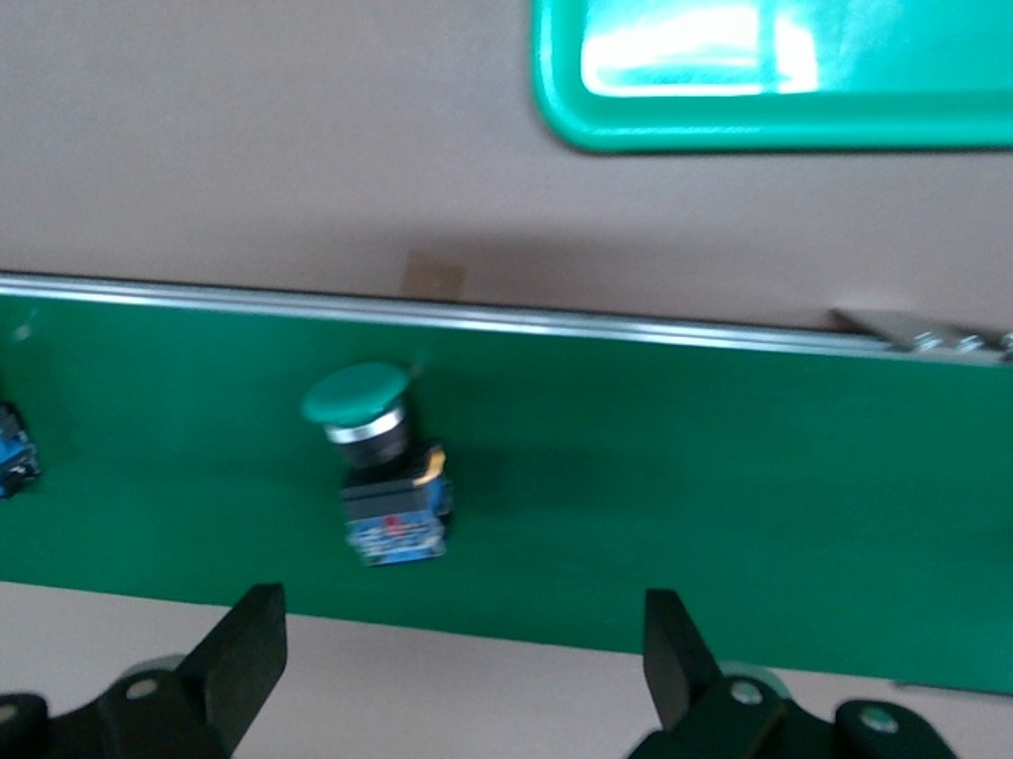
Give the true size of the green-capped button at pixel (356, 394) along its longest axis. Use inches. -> 1.7
